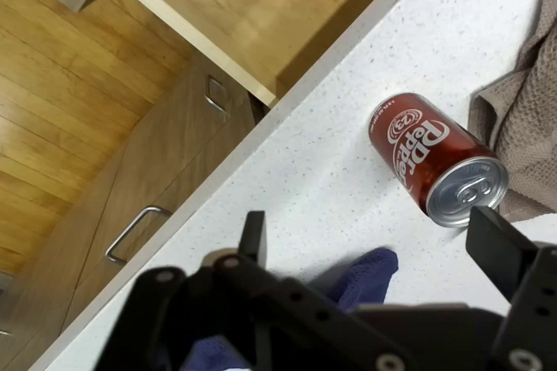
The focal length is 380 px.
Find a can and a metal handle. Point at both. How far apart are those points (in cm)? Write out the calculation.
Can: at (449, 170), depth ≈ 22.2 cm
Metal handle: at (140, 215), depth ≈ 47.2 cm
Gap in the image plane ≈ 28.8 cm
Depth gap = 47.2 - 22.2 = 25.0 cm
Distance = √(gap in the image plane² + depth gap²) = √(28.8² + 25.0²) = 38.1 cm
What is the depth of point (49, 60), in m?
1.02
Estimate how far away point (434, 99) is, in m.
0.31
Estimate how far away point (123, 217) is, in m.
0.63
